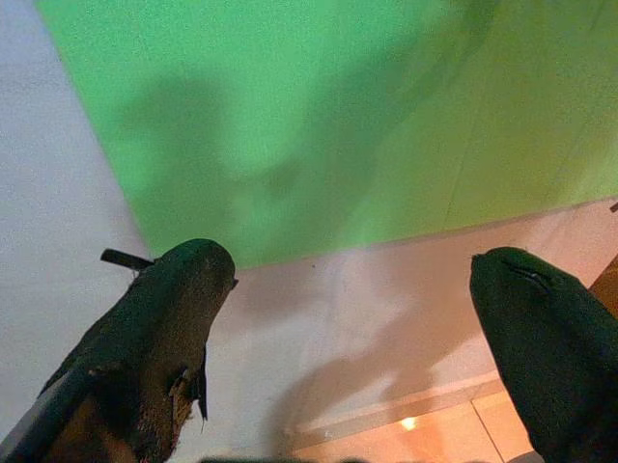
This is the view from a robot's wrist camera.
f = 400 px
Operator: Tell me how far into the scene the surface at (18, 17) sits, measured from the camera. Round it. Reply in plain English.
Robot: The distance between the lens and the surface at (18, 17) is 20 centimetres.
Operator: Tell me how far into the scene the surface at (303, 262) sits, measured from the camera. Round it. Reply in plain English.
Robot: The distance between the lens and the surface at (303, 262) is 40 centimetres.
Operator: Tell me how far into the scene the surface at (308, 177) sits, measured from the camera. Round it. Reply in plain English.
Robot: The distance between the lens and the surface at (308, 177) is 32 centimetres.
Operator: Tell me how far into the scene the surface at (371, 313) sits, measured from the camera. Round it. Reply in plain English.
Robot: The distance between the lens and the surface at (371, 313) is 52 centimetres.
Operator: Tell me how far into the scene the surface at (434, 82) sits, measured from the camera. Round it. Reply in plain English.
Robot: The distance between the lens and the surface at (434, 82) is 29 centimetres.
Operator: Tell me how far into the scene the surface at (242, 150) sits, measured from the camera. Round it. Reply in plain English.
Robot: The distance between the lens and the surface at (242, 150) is 29 centimetres.
